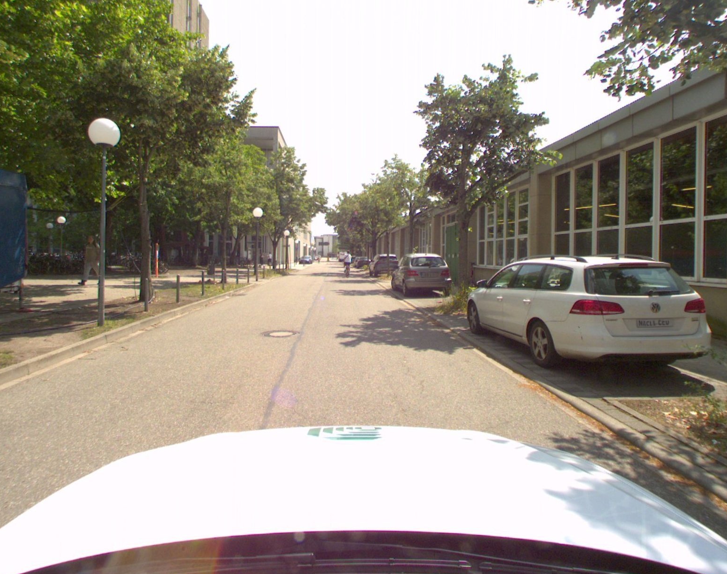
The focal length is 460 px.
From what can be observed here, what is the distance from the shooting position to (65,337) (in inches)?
291

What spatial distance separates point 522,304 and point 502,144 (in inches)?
251

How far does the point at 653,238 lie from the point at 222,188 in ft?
53.5

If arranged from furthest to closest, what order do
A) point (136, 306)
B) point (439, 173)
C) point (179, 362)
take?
point (439, 173) → point (136, 306) → point (179, 362)

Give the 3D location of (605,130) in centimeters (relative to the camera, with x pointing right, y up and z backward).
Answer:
(573, 368, -1090)

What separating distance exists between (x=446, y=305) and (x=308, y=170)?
29.2 m

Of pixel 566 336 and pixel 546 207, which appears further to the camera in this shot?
pixel 546 207

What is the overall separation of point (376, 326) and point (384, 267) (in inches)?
893

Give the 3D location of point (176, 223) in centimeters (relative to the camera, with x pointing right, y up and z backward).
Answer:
(-1575, 532, -3738)

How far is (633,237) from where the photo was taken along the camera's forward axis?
11.0 meters

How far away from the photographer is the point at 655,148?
1010 cm

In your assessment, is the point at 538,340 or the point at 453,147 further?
the point at 453,147

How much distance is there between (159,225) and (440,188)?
132 feet

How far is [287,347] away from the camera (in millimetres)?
7461

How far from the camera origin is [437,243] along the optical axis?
98.9ft

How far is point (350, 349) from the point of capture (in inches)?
290

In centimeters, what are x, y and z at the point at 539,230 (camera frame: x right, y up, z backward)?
(564, 181, -1489)

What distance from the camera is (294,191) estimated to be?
39.2 m

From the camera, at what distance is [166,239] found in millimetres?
52711

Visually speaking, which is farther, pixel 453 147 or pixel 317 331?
pixel 453 147

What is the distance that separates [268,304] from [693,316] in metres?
10.5

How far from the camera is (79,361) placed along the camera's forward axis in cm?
628

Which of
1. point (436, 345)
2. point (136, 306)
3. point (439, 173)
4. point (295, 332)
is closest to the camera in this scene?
point (436, 345)
